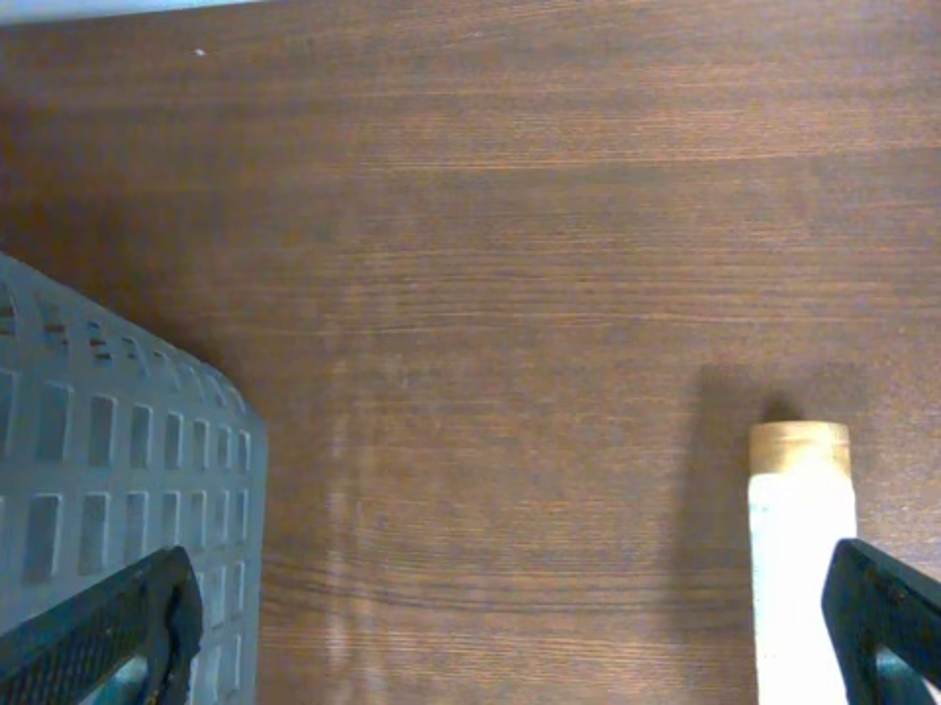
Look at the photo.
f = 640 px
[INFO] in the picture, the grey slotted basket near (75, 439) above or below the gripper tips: above
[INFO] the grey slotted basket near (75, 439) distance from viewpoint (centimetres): 22
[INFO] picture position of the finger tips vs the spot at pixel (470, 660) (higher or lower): higher
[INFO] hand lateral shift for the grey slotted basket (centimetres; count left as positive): 15
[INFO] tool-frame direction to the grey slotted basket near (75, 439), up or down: down
